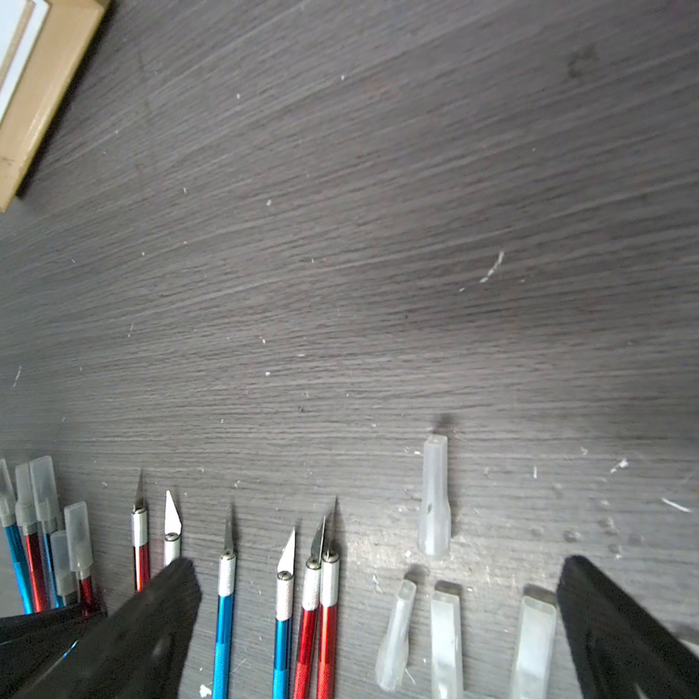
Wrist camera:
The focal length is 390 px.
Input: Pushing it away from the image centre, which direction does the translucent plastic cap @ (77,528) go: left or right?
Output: left
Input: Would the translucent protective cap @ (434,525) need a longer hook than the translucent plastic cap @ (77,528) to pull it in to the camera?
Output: no
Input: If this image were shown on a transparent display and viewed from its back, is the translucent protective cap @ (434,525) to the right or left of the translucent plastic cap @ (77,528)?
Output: left
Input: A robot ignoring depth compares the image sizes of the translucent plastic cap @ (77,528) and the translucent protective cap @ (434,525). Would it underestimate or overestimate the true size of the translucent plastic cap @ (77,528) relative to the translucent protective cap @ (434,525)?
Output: underestimate
